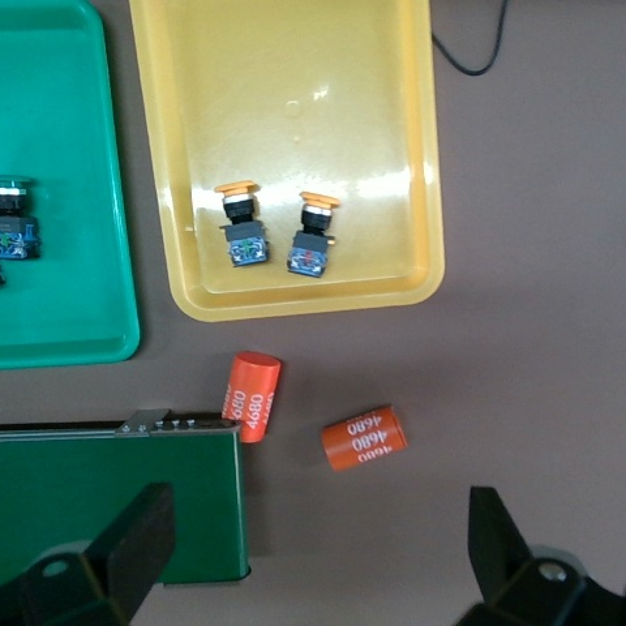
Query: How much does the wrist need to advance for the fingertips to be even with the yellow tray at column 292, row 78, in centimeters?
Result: 35.1 cm
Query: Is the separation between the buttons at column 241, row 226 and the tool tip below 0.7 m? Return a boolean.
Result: true
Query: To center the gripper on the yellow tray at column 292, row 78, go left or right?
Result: left
